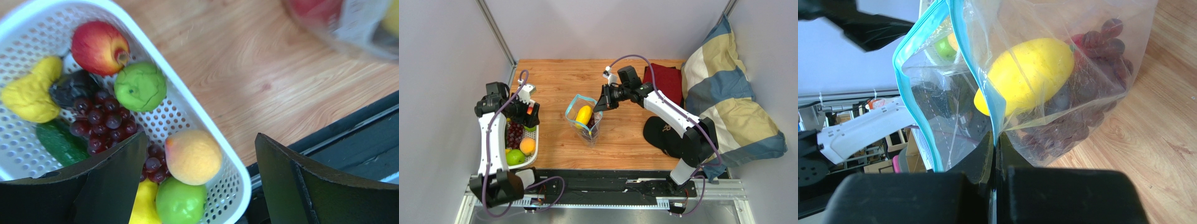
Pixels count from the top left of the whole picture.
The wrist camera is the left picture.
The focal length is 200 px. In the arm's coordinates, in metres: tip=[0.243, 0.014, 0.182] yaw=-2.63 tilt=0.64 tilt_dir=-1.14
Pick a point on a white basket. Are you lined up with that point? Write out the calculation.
White basket: pixel (171, 119)
Spot straight below the gripper: (197, 111)
Offset right in the image ≈ -0.040 m
Offset up in the image ≈ -0.032 m
Image right, in the arm's axes = (cos(yaw), sin(yaw)) = (cos(-2.63), sin(-2.63)) = (-0.872, -0.490)
Image up, in the arm's axes = (-sin(yaw), cos(yaw)) = (0.490, -0.872)
Move = offset right × image right + offset up × image up = -0.040 × (-0.872, -0.490) + (-0.032) × (0.490, -0.872) = (0.019, 0.048) m
Target = tip + move = (0.243, 0.014) + (0.019, 0.048) = (0.262, 0.062) m
Length of the move = √(0.019² + 0.048²) = 0.052 m
Lined up (within 0.02 m)? 0.052 ≥ 0.02, so no
